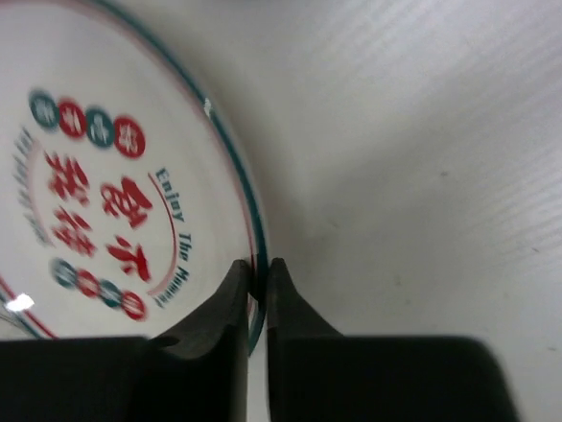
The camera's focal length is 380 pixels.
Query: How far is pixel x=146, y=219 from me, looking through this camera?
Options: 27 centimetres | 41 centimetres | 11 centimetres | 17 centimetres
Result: 17 centimetres
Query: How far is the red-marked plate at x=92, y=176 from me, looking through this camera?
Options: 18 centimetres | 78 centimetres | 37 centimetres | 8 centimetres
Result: 18 centimetres
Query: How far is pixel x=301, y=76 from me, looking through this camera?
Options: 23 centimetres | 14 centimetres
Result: 14 centimetres
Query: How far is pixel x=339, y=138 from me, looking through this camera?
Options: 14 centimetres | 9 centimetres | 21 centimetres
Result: 14 centimetres
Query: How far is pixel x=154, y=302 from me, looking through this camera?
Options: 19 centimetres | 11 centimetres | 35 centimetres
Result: 19 centimetres
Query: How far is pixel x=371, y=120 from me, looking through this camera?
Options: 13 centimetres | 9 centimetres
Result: 13 centimetres
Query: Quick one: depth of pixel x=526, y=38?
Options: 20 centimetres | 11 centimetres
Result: 11 centimetres
